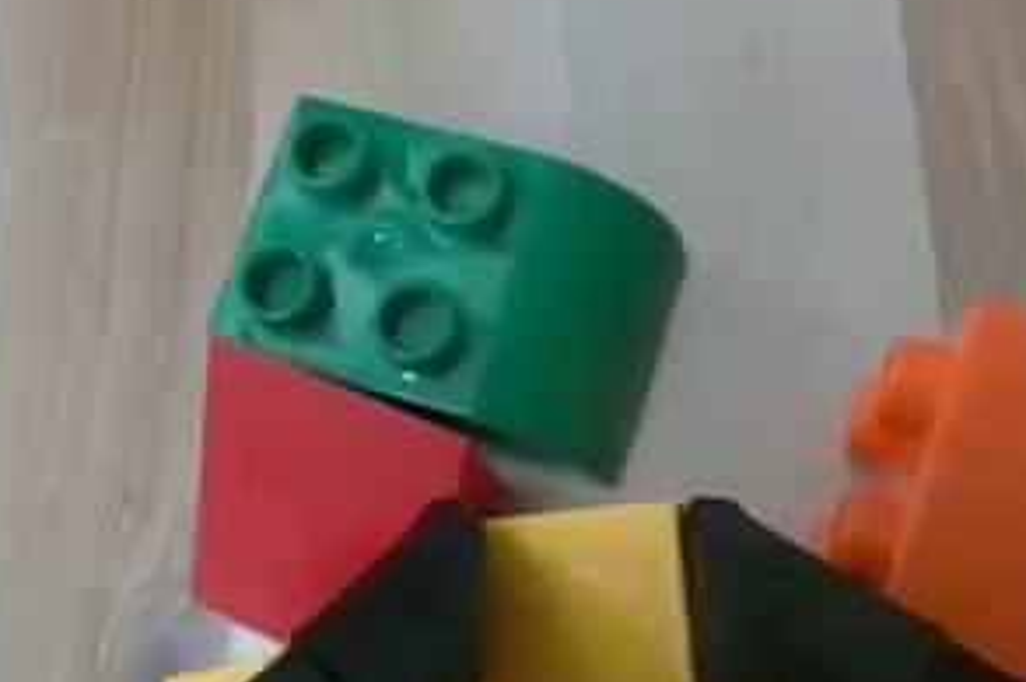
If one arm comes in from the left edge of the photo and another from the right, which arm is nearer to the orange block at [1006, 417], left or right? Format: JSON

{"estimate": "right"}

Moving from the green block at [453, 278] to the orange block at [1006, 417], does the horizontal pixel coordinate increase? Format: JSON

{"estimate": "yes"}

